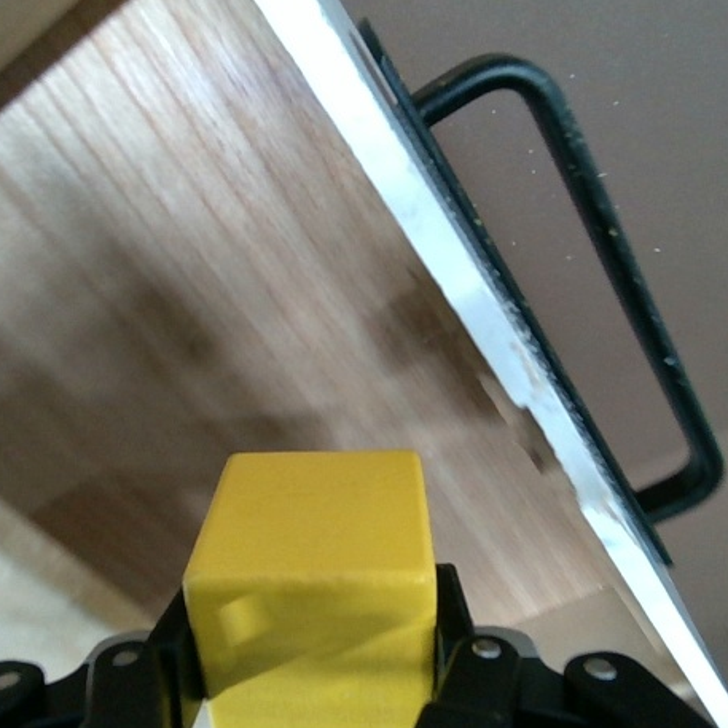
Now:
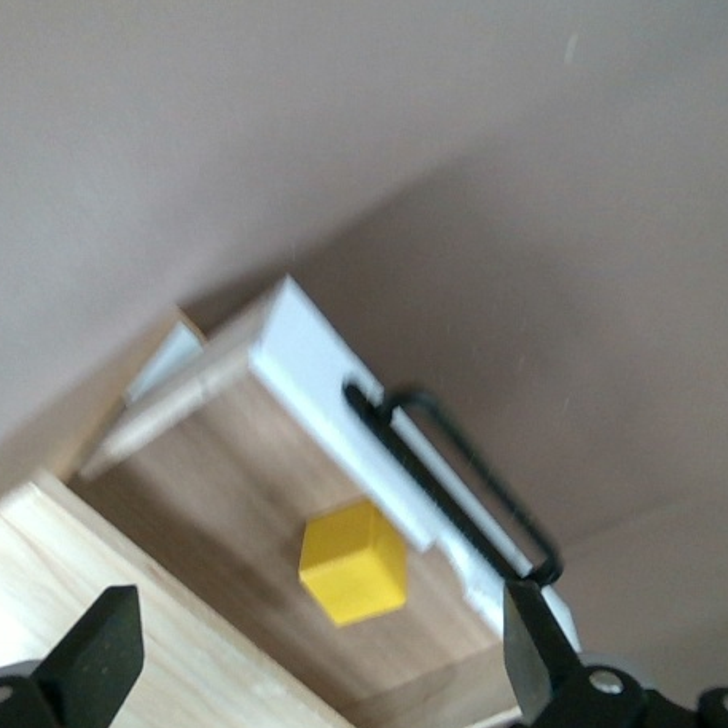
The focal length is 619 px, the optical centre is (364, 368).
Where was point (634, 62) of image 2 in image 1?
out of view
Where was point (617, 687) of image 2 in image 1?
on the gripper
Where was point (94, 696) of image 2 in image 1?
on the gripper
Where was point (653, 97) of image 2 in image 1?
out of view
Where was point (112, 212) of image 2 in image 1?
out of view
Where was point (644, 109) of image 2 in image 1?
out of view
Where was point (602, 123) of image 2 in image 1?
out of view
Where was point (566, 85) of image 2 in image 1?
out of view
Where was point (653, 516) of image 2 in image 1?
out of view
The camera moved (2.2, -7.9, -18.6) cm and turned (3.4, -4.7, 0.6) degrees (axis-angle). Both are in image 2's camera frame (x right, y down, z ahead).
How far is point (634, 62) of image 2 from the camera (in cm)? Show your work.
In image 1: out of view, so can't triangulate
Depth ≈ 37.2 cm
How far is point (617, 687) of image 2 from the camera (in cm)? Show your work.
In image 1: it moves with the camera, so can't triangulate
Depth ≈ 10.1 cm
